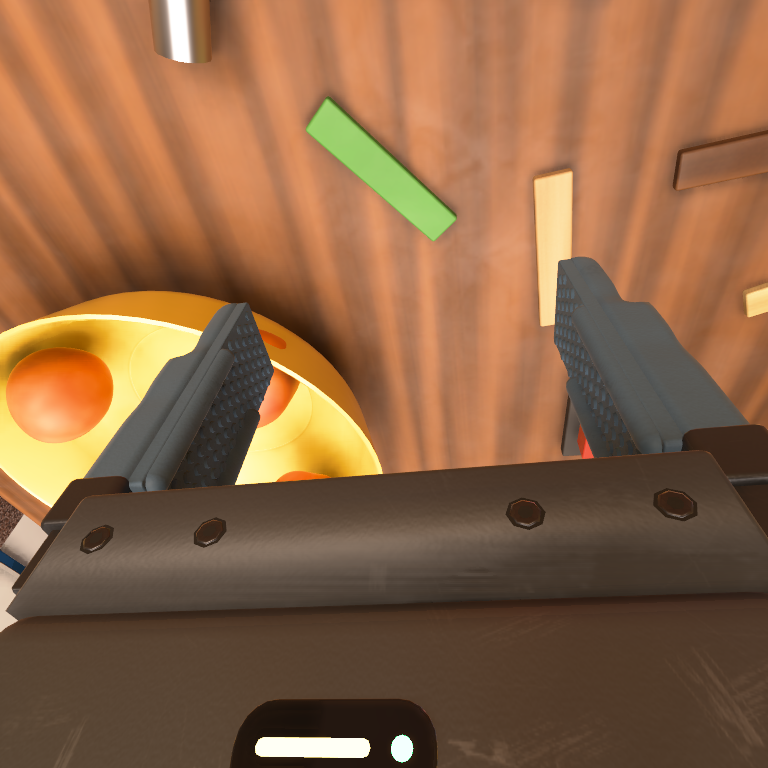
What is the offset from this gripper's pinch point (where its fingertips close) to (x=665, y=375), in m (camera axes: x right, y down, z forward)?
(0.047, 0.019, -0.063)

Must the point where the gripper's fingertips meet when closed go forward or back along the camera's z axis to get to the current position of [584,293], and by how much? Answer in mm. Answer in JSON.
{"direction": "back", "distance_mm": 33}

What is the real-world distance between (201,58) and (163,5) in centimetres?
2.8

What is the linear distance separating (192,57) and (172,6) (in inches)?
0.93

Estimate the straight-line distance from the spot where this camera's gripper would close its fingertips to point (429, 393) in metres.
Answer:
0.340

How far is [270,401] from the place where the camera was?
0.337 meters

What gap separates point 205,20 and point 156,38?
0.096 ft

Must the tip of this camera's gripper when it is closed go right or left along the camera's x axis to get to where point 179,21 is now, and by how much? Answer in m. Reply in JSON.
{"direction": "left", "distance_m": 0.118}

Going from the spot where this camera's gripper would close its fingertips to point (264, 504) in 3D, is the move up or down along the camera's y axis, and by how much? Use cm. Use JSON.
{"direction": "down", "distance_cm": 3.8}

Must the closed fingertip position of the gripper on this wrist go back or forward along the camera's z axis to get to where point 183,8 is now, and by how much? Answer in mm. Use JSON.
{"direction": "forward", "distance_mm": 102}

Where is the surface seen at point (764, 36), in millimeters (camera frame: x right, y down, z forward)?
(217, -198, 268)

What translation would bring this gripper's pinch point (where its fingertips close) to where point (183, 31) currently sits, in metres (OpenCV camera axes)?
(-0.117, -0.175, 0.109)

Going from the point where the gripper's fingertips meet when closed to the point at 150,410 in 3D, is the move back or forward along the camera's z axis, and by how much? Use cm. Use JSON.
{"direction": "back", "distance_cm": 4.2}

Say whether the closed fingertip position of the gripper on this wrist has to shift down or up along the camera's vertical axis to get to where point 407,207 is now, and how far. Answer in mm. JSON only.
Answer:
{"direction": "up", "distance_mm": 109}

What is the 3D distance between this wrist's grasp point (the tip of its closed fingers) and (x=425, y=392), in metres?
0.339

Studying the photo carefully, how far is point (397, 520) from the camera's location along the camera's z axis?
6.3 centimetres

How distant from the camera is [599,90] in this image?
292mm

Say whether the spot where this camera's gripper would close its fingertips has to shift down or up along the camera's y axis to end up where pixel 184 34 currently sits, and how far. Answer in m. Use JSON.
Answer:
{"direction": "up", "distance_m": 0.174}

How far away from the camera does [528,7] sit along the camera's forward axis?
0.267m

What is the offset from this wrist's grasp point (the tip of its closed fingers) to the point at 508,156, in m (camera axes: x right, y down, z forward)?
(0.079, -0.135, 0.171)
